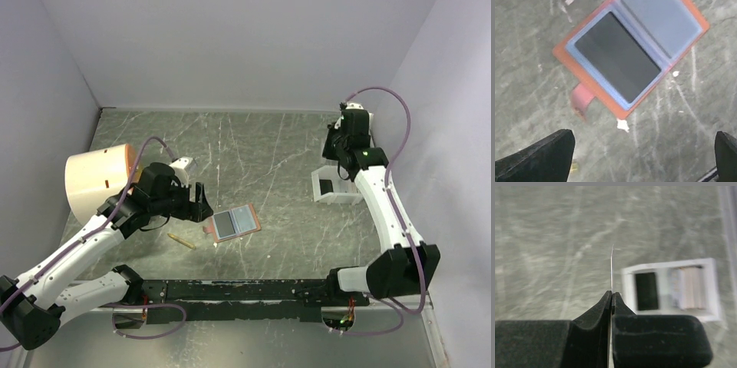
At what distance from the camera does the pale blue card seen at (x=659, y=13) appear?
about 325mm
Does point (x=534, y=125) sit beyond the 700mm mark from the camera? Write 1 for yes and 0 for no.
0
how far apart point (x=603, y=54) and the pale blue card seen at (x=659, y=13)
about 79mm
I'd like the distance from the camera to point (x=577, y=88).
about 312mm
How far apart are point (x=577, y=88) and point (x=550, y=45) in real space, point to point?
about 50mm
